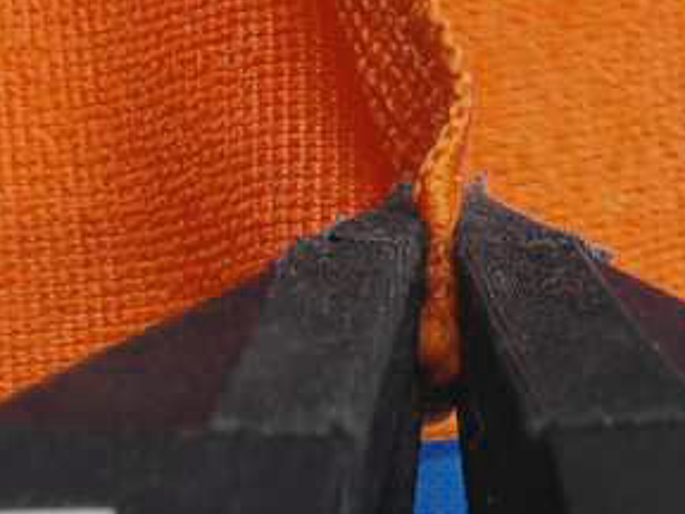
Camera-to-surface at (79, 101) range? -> Around 7.6 in.
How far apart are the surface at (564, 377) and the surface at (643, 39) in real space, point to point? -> About 4.8 in.
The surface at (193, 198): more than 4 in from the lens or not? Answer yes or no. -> yes
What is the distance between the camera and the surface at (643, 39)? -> 8.0 in, roughly.
